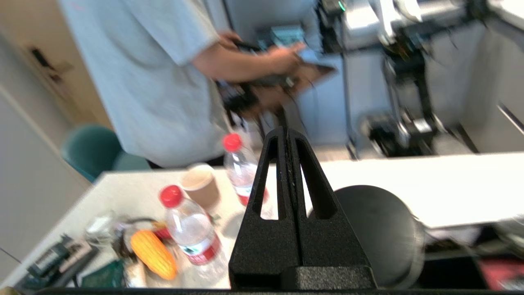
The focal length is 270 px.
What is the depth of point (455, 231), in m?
0.359
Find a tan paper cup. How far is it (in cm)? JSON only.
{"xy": [199, 190], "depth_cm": 57.0}
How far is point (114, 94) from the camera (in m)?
0.726
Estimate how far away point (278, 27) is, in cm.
136.9
